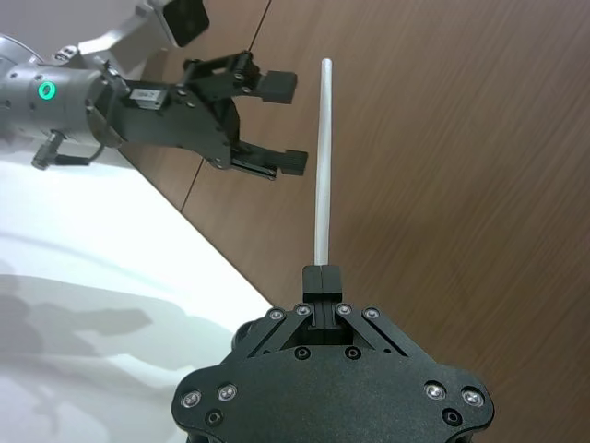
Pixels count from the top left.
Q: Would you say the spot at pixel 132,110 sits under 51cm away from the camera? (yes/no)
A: Yes
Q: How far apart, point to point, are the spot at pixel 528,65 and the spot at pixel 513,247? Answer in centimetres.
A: About 21.4cm
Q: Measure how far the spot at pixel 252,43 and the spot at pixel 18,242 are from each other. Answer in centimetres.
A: About 60.3cm
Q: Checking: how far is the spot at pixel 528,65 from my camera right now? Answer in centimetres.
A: About 42.0cm
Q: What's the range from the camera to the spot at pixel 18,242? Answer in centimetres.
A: About 50.3cm
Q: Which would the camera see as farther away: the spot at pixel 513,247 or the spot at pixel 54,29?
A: The spot at pixel 54,29
